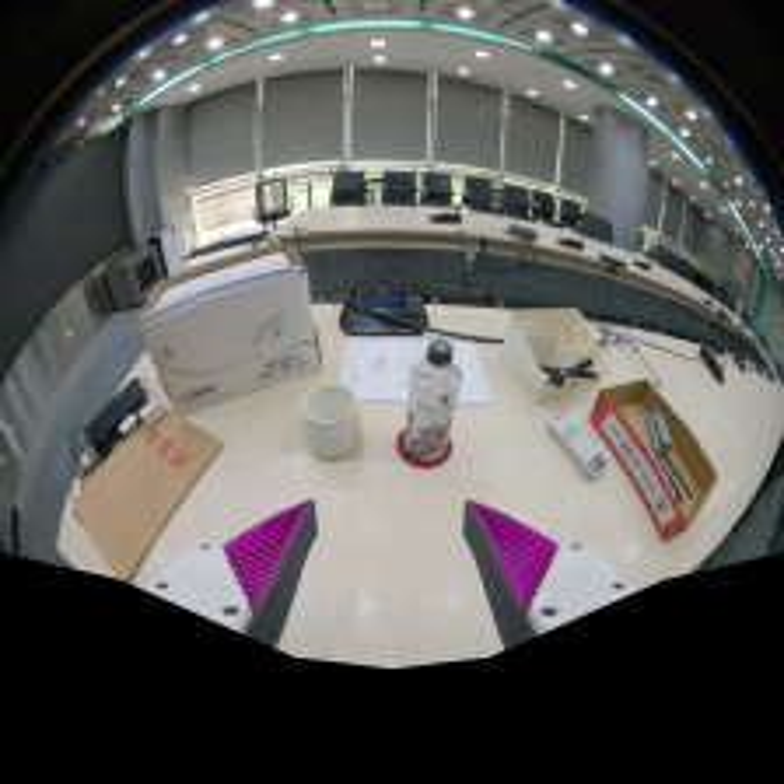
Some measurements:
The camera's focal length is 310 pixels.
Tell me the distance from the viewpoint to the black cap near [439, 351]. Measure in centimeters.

35.2

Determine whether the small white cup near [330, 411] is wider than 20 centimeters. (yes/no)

no

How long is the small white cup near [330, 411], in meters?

0.109

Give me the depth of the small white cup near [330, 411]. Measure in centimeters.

49.5

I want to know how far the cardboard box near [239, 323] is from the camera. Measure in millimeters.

457

